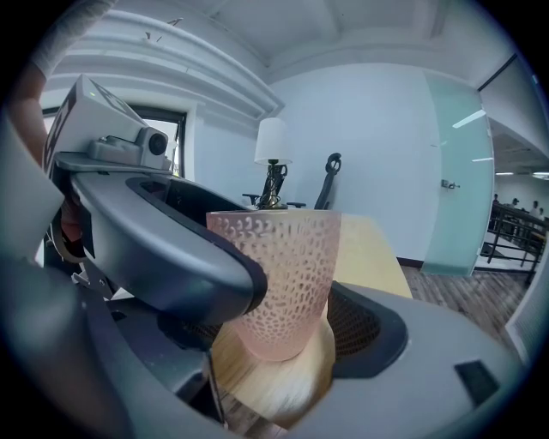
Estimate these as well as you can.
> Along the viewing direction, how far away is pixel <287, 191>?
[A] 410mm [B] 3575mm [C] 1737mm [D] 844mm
[C]
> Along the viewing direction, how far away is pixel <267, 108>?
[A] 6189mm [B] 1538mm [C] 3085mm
[B]
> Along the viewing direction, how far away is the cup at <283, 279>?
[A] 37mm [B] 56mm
[B]
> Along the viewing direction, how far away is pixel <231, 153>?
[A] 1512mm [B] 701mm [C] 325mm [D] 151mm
[A]
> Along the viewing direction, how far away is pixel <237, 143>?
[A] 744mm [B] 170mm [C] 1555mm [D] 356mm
[C]
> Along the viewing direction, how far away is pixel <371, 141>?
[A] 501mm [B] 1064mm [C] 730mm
[B]
